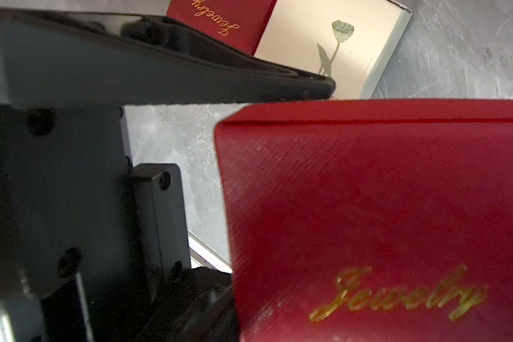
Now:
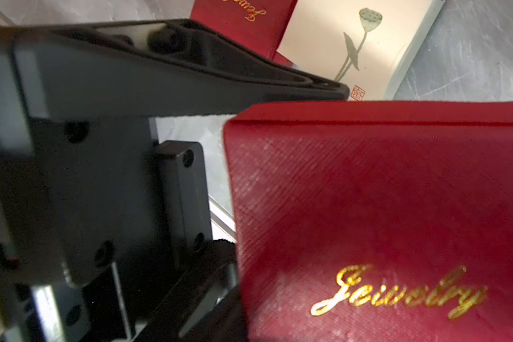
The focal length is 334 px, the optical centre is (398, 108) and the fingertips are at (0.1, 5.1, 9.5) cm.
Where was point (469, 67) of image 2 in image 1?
[436, 75]
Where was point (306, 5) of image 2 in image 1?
[280, 19]
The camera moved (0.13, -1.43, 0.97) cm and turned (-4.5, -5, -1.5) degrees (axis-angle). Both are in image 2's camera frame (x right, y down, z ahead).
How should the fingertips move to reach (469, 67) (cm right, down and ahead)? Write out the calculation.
Same point in image 1: (436, 75)
Lens distortion: small
Corrected for the turn = (436, 75) rotated by (4.5, 5, 1.5) degrees = (468, 49)
Disparity in y = 49 − 67 = -18 px
Pixels from centre = 49 − 108 = -59 px
Depth = (focal length × move down − pixels from centre × move ahead) / disparity = (334 × (-1.43) − (-59) × 0.97) / (-18) = (-477.62 − (-57.23)) / (-18) = -420.39 / (-18) = 23.4 cm
Right of the camera ≈ 4.9 cm
Down from the camera ≈ -2.7 cm
From the fingertips = (right, down, depth) − fingertips = (4.9, -2.7, 23.4) − (0.1, 5.1, 9.5) = (4.8, -7.8, 13.9) cm
If I closed now, would that point be between the fingertips? no
